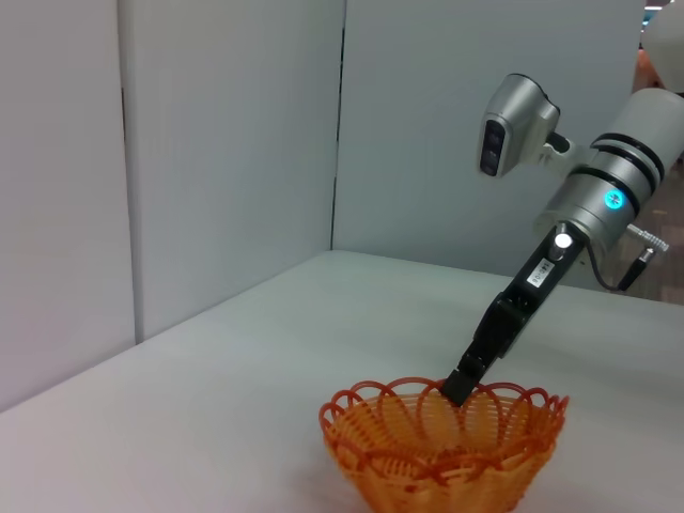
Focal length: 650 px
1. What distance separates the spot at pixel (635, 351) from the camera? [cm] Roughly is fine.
64 cm
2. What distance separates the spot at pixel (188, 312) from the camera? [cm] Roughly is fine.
65 cm
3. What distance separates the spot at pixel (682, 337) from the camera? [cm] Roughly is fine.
68 cm
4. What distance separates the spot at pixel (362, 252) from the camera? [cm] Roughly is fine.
96 cm
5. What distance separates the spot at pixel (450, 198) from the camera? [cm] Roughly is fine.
90 cm
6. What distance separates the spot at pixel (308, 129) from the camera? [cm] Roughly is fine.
82 cm
